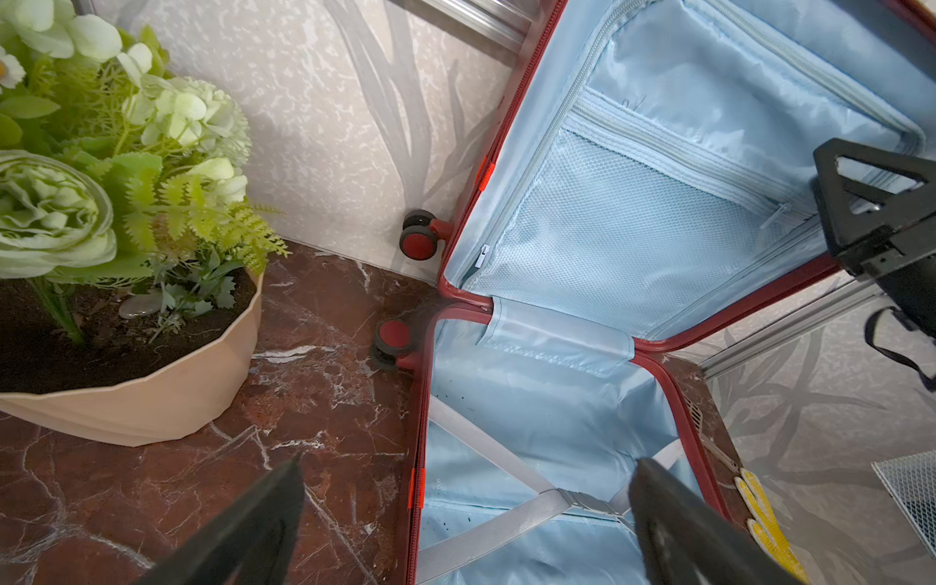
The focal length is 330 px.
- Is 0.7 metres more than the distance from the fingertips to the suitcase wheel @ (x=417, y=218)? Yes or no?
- Yes
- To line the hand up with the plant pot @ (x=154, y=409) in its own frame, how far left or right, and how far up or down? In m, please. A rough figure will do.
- Left 0.24 metres and down 0.10 metres
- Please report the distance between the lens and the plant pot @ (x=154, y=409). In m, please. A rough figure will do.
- 0.25 metres
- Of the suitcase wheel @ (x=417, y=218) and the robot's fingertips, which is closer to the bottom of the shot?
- The robot's fingertips
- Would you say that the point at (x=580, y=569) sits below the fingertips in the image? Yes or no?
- Yes
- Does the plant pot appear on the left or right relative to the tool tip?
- Left
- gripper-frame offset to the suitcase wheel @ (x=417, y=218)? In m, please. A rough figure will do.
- Left 0.07 metres, down 0.05 metres and forward 0.43 metres
